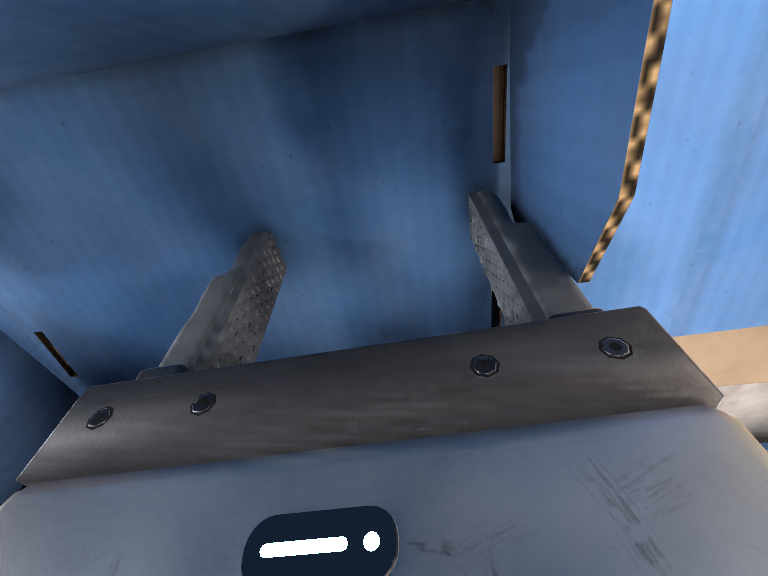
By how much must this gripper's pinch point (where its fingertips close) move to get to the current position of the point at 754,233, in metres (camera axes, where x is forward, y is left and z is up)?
(-0.001, -0.161, 0.000)

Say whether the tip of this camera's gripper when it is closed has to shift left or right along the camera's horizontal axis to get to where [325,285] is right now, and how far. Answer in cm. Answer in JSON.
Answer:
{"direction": "left", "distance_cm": 2.2}

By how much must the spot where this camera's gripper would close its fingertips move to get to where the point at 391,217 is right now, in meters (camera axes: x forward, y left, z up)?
(-0.003, -0.008, 0.006)

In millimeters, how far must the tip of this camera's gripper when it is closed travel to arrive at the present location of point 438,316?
54

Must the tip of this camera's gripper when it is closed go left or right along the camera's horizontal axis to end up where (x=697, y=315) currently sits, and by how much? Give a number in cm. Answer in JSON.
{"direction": "right", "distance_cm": 15.6}

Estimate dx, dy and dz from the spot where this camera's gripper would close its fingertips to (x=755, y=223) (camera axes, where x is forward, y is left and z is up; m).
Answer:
(-0.003, -0.159, 0.004)

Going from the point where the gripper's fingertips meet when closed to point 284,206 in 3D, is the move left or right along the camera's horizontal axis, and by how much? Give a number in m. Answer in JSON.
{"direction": "left", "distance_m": 0.035}

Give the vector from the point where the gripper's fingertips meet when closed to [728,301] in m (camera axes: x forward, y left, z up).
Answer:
(0.017, -0.167, -0.029)

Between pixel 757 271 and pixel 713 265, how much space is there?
0.068 feet

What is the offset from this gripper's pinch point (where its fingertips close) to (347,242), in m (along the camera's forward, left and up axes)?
(0.003, 0.011, -0.003)

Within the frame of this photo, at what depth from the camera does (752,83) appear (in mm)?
122

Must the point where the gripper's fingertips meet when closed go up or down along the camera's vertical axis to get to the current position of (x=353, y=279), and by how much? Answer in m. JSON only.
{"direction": "down", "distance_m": 0.019}

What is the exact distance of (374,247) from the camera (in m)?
0.155

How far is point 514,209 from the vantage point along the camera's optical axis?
0.441 ft

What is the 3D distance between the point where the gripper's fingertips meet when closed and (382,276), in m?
0.022

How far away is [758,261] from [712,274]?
0.018 meters

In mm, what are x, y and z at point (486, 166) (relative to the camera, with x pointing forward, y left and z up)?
(137, -39, 47)

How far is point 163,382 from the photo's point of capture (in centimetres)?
7.1

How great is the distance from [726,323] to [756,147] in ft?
0.282

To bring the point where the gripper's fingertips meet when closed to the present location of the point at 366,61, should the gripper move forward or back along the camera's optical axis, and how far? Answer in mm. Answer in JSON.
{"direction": "back", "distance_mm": 31}
